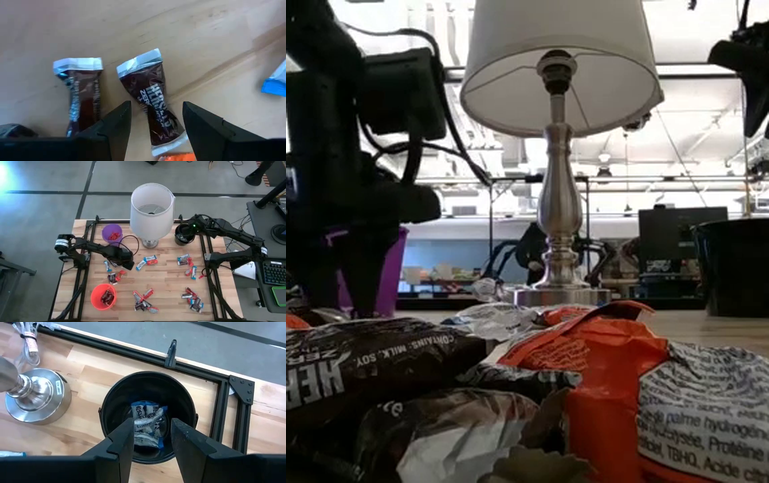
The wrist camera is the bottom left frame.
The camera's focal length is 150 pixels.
Question: Are my fingertips within 40 centimetres of the black cup at <150, 385>?
Answer: yep

